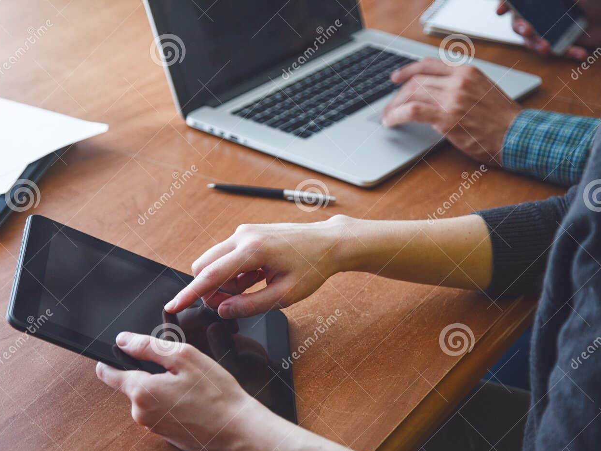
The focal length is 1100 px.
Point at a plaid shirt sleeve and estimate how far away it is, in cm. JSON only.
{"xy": [548, 145], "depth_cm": 115.0}
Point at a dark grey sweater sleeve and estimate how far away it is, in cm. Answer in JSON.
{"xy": [522, 242], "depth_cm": 106.7}
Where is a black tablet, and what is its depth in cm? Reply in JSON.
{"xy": [134, 301], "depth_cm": 96.3}
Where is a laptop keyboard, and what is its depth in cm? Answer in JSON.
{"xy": [328, 92], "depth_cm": 127.9}
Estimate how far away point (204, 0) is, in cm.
124.6
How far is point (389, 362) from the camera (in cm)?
97.3
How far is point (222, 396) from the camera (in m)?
0.914
